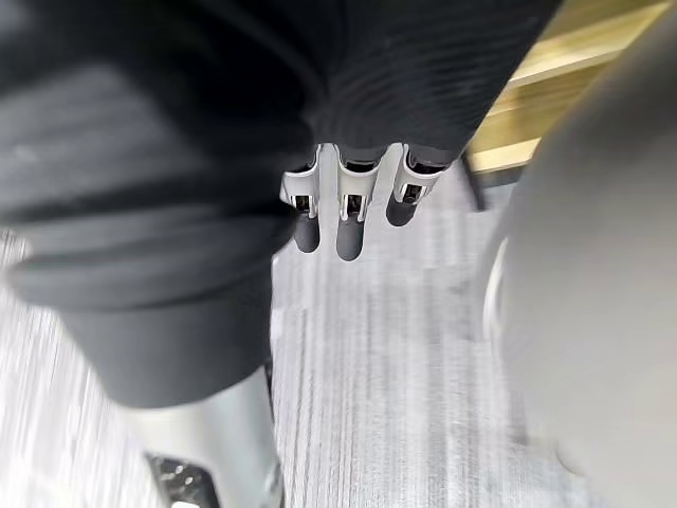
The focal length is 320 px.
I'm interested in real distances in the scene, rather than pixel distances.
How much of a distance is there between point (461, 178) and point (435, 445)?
0.448m

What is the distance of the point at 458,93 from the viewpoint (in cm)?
7.3

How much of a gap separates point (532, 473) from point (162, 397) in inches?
23.57

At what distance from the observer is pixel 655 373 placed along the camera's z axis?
137 millimetres

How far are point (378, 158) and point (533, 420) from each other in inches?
21.12

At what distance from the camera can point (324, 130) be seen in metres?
0.079

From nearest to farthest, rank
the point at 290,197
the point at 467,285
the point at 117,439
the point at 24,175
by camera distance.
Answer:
the point at 24,175
the point at 290,197
the point at 467,285
the point at 117,439

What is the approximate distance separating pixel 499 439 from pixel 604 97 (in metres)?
0.507

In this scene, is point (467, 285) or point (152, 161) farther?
point (467, 285)

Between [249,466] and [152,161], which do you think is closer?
[152,161]

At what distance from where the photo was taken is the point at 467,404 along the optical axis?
1.736 feet

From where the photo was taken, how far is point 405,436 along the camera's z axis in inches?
22.34

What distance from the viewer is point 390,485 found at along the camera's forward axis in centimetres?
56.5

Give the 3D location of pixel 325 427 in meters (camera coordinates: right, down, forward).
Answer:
(-0.008, 0.324, 0.646)

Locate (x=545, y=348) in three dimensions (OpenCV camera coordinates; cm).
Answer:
(13.1, 5.0, 19.3)

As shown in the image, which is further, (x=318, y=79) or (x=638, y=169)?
(x=638, y=169)

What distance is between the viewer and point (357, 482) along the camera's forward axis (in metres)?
0.595

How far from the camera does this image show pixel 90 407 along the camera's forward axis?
109.0 centimetres

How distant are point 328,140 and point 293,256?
2.242ft

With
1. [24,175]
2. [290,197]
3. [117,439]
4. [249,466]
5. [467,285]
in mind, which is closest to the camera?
[24,175]

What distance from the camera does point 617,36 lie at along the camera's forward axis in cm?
28.3

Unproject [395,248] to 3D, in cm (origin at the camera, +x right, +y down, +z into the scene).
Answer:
(13.2, -3.8, 63.9)

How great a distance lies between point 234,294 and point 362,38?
0.050 m
